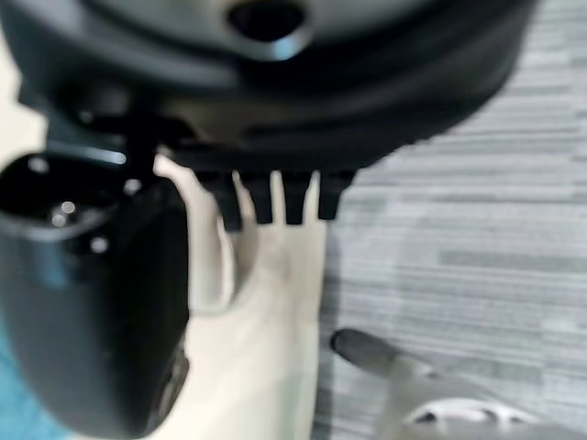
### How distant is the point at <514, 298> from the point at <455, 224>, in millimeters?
Close to 166 mm.

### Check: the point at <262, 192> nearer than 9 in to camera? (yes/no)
yes

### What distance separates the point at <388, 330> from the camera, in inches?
Roughly 21.7 in.

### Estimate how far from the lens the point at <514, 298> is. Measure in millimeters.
Close to 506 mm.

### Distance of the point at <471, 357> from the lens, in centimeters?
Depth: 50.2 cm.

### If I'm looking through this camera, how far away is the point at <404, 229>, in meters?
0.586 m or so.

